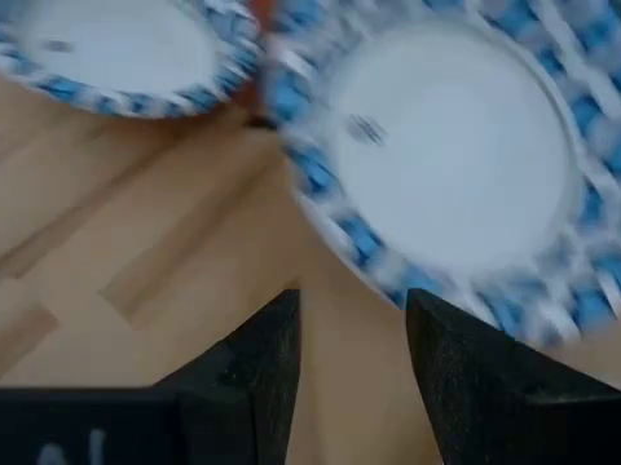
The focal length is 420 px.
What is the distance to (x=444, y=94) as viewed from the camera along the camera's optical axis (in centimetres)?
20.4

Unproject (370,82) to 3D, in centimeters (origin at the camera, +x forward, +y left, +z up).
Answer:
(19.4, -2.8, 7.0)

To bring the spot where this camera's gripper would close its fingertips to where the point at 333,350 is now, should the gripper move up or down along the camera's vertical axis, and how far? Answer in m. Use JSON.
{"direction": "down", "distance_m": 0.072}

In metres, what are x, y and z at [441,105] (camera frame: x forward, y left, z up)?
(0.203, -0.064, 0.062)

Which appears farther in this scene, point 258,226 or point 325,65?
point 258,226

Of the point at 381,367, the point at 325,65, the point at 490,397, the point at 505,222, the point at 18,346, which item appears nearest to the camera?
the point at 490,397

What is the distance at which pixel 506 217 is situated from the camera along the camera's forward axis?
0.195 metres

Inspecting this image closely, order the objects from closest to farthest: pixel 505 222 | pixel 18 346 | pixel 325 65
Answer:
pixel 325 65 → pixel 505 222 → pixel 18 346

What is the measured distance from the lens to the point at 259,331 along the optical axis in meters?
0.079

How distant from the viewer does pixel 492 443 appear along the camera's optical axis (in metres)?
0.064

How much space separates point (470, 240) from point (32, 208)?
28.6 cm

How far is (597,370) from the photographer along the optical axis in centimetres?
36.9

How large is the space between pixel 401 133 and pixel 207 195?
17.8 centimetres

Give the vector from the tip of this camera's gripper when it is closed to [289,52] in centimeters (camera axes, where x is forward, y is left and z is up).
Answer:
(4.2, 2.0, 8.5)

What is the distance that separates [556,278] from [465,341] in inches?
5.30

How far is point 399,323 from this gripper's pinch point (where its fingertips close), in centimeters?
24.6

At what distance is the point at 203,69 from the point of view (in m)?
0.326

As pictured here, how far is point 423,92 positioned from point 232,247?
184 mm

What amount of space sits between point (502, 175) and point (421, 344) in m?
0.139

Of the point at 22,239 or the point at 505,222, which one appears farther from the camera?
the point at 22,239

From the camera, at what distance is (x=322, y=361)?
320 millimetres

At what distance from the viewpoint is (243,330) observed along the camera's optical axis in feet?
0.261

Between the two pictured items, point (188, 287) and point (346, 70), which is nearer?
point (346, 70)

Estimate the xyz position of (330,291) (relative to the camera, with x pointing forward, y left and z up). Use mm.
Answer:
(333, -16, -47)

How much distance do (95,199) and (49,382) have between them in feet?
0.416

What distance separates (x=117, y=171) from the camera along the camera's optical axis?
31.2 centimetres

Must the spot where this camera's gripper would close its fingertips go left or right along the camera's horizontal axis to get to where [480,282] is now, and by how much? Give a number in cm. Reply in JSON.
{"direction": "right", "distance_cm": 6.1}
